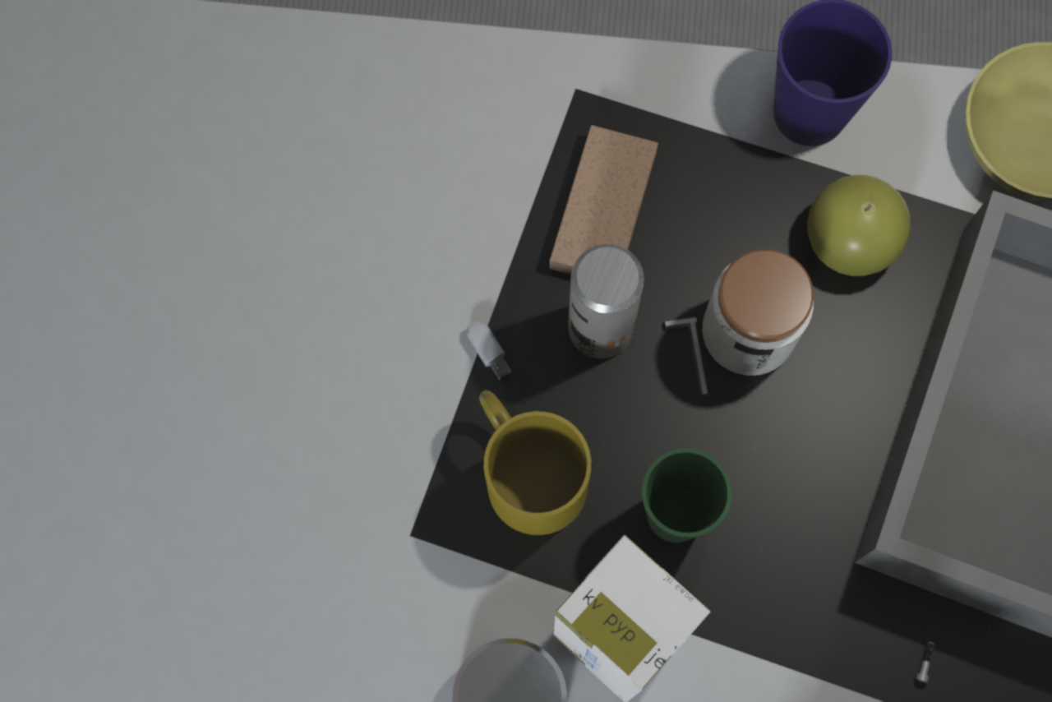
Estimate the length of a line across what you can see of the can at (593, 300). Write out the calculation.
Real size ≈ 5.1 cm
Opposite edges: (569, 299), (638, 303)
Apparent size = √((638 - 569)² + (303 - 299)²) = 69 px
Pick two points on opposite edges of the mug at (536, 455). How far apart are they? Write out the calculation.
Real size ≈ 9.7 cm
Opposite edges: (534, 411), (541, 534)
Apparent size = √((541 - 534)² + (534 - 411)²) = 123 px
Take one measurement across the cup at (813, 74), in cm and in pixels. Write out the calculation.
Real size ≈ 11.9 cm
Opposite edges: (775, 121), (868, 11)
Apparent size = √((868 - 775)² + (121 - 11)²) = 144 px
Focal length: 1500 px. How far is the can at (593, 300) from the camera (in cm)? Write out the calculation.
Distance from the camera = focal length · real size / apparent size = 1500 · 5.1 / 69 = 110.9 cm
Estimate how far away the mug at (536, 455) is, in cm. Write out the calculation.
Distance from the camera = focal length · real size / apparent size = 1500 · 9.7 / 123 = 118.3 cm
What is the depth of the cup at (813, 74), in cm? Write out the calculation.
Distance from the camera = focal length · real size / apparent size = 1500 · 11.9 / 144 = 124.0 cm
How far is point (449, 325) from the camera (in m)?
1.221
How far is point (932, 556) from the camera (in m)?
1.091
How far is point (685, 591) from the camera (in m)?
0.965
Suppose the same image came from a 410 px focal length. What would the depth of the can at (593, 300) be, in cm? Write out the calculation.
Distance from the camera = focal length · real size / apparent size = 410 · 5.1 / 69 = 30.3 cm
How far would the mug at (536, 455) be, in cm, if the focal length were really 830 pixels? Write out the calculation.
Distance from the camera = focal length · real size / apparent size = 830 · 9.7 / 123 = 65.5 cm
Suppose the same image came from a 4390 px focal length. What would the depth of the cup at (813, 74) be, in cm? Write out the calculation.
Distance from the camera = focal length · real size / apparent size = 4390 · 11.9 / 144 = 362.8 cm
